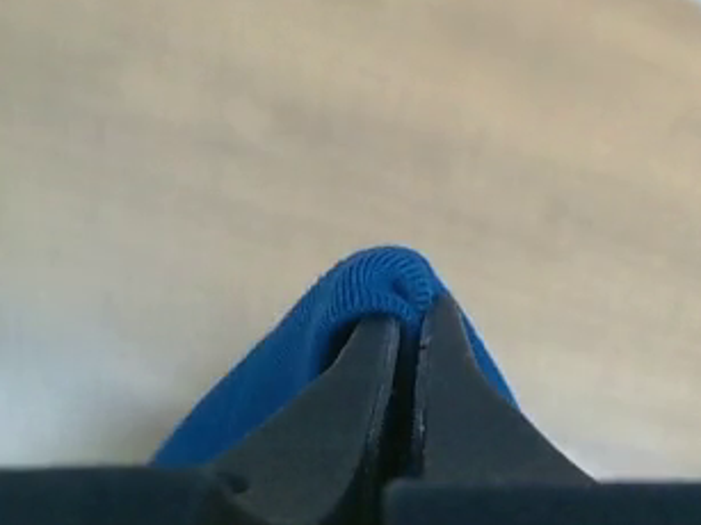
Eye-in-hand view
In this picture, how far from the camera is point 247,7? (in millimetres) 354 millimetres.
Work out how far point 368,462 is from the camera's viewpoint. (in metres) 0.084 metres.
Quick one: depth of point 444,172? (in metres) 0.361 metres.
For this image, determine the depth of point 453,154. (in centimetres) 36.3 centimetres.
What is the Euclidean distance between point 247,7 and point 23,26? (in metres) 0.081 metres.
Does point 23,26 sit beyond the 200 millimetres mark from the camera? Yes.
